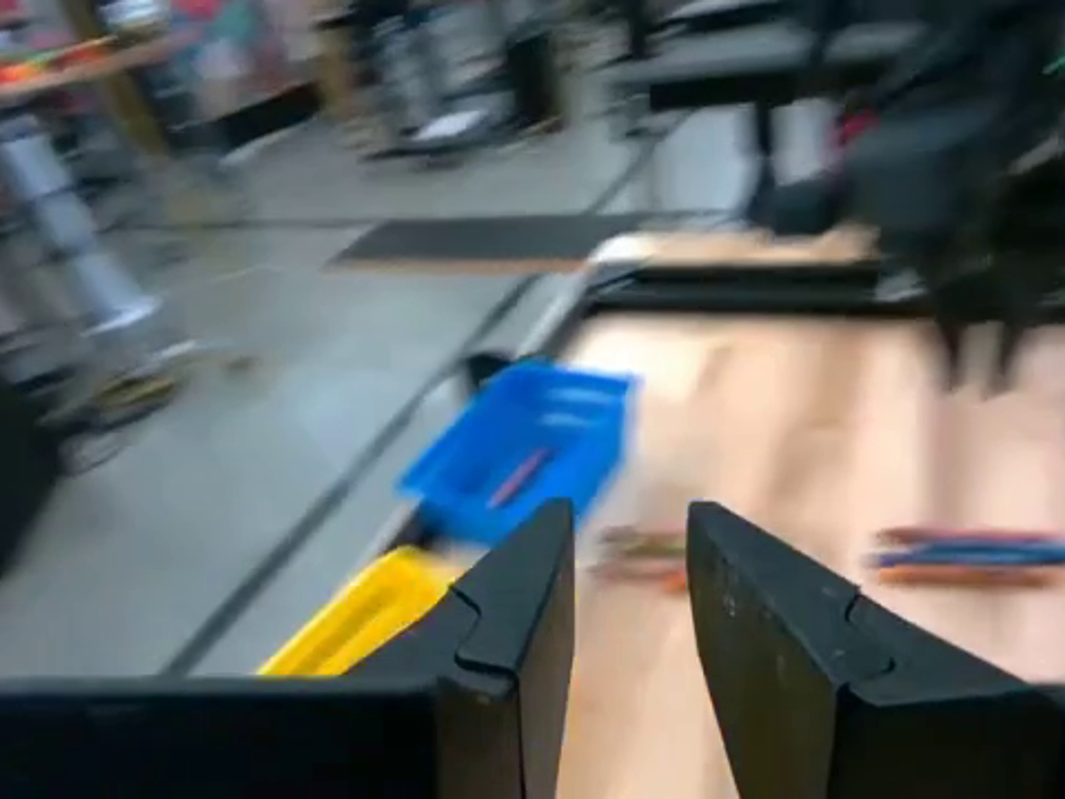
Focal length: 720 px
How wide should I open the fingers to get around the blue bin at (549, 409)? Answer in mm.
161 millimeters.

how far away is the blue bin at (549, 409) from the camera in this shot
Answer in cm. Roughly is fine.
58 centimeters.

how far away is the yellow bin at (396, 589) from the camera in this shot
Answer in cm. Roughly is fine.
43 centimeters.

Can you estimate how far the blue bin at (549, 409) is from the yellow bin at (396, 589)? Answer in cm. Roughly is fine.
20 centimeters.

